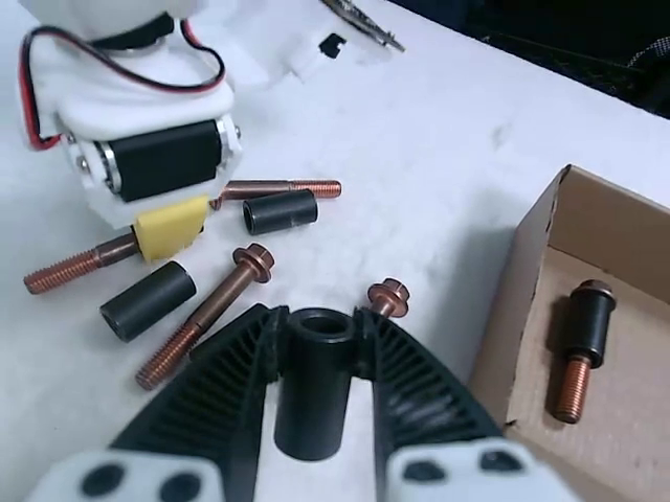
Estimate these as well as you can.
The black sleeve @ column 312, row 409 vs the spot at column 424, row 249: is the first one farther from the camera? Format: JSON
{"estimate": false}

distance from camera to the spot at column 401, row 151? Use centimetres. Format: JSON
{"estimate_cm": 30.1}

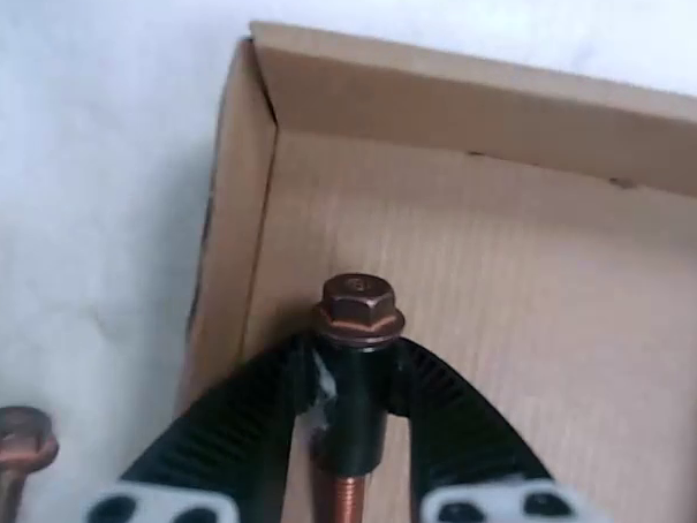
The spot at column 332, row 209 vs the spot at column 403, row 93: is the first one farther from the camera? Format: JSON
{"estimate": true}

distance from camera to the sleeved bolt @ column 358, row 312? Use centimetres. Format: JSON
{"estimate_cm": 11.6}

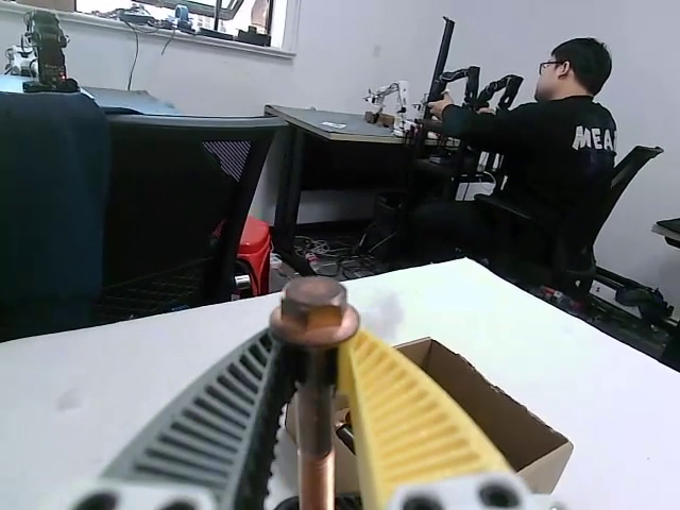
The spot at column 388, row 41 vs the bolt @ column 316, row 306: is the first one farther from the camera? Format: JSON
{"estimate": true}

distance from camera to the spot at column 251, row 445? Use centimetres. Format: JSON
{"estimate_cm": 8.9}

